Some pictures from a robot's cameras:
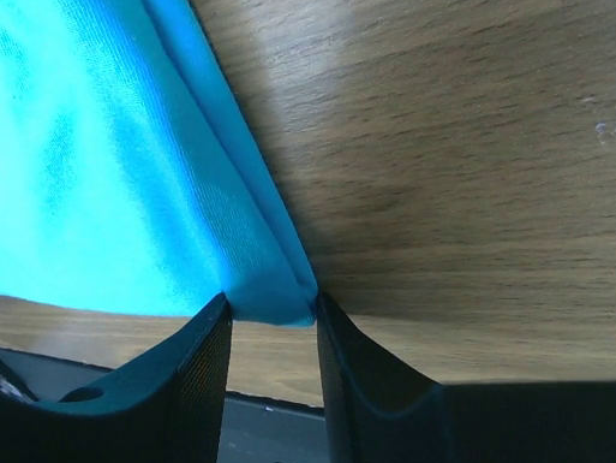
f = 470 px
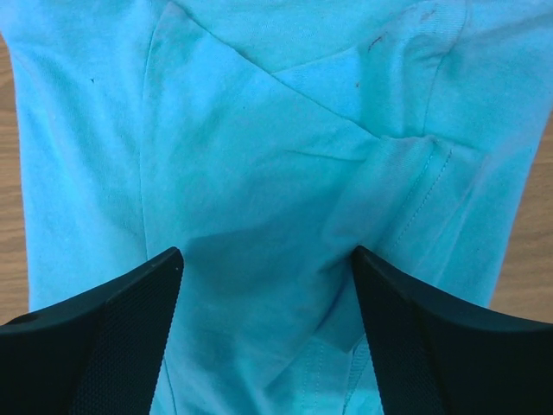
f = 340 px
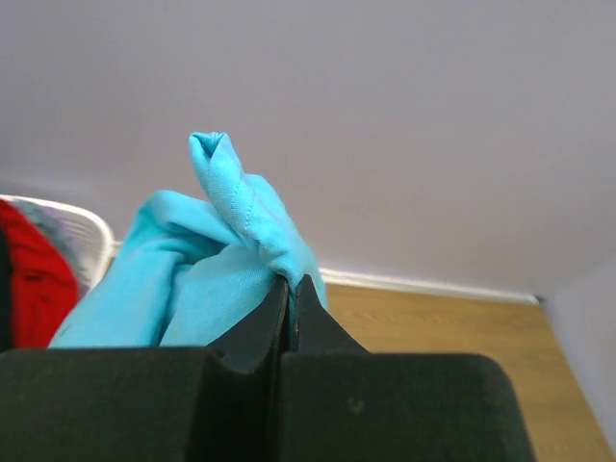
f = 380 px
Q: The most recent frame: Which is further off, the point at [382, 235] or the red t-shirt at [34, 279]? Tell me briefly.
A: The point at [382, 235] is deeper.
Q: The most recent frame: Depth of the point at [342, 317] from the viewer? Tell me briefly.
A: It's 698 millimeters away.
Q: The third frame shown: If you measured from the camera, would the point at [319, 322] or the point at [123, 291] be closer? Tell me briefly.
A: I'd say the point at [319, 322].
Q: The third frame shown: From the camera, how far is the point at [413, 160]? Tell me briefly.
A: It's about 545 millimeters away.
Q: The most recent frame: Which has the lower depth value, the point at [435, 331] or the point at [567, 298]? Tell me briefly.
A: The point at [435, 331] is nearer.
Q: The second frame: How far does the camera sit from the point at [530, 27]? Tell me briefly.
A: Its depth is about 128 millimeters.
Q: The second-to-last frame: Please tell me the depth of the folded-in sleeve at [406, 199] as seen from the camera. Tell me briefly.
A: 138 millimeters.
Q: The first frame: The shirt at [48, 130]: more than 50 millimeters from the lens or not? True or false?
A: True
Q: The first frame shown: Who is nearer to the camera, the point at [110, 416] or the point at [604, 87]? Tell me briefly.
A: The point at [110, 416] is the nearer one.
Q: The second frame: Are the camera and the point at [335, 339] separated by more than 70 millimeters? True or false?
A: True
